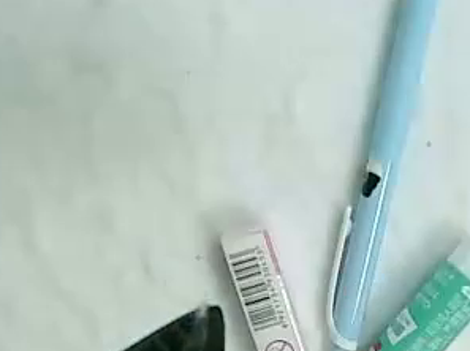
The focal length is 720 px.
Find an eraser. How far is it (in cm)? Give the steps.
Position in the image: (266, 307)
Opposite edges: (244, 317), (290, 301)
Apparent size = sqrt((290 - 244)**2 + (317 - 301)**2) = 49 px
True size ~ 1.7 cm
Depth = focal length * true size / apparent size = 720 * 1.7 / 49 = 25.0 cm
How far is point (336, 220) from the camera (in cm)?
25.0
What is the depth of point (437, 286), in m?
0.24
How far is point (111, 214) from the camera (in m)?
0.25
